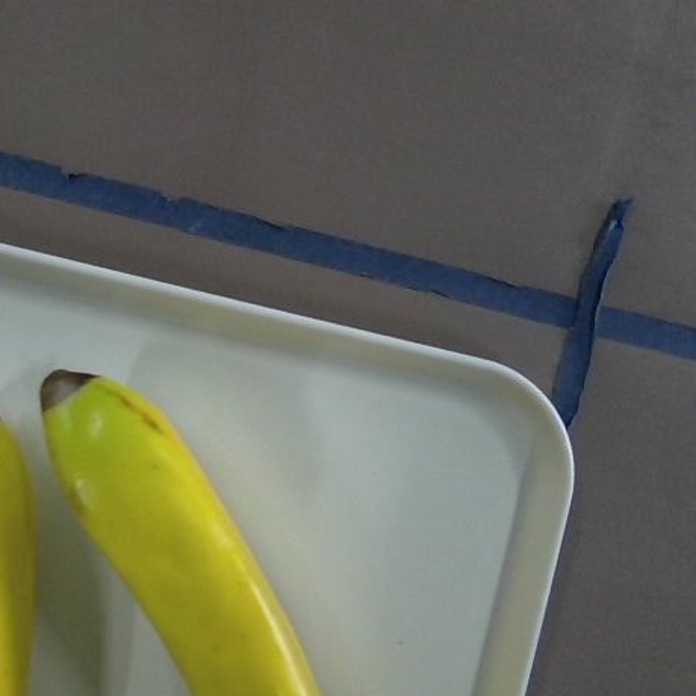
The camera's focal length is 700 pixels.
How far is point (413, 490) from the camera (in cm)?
21.6
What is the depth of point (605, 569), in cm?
22.2
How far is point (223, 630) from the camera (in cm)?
17.8
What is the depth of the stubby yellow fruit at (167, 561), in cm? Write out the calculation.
Actual span ≈ 3.1 cm
Edge pixels: (129, 586), (232, 522)
Apparent span = √((232 - 129)² + (586 - 522)²) = 121 px
Depth = focal length · actual span / apparent span = 700 · 3.1 / 121 = 17.9 cm
